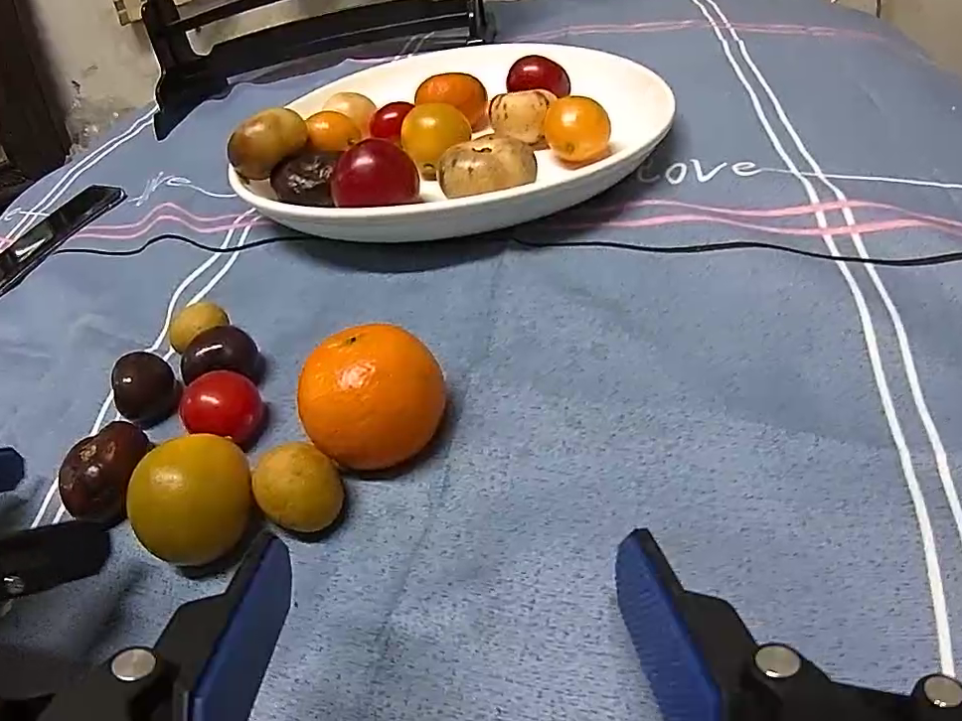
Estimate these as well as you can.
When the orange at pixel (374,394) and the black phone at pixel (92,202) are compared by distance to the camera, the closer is the orange.
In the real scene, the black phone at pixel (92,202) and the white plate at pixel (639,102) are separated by 42.7 centimeters, point to point.
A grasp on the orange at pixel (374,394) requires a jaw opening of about 4.3 centimeters.
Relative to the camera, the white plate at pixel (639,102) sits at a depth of 31.3 centimeters.
